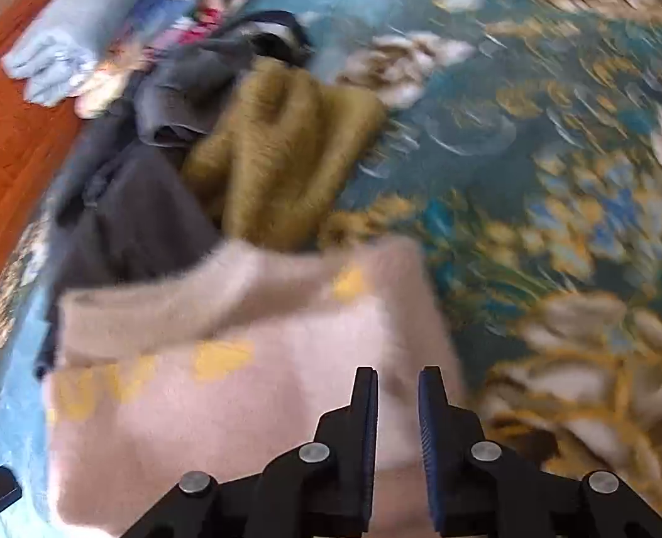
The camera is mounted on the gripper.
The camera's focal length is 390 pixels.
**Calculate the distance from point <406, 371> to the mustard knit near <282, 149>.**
194mm

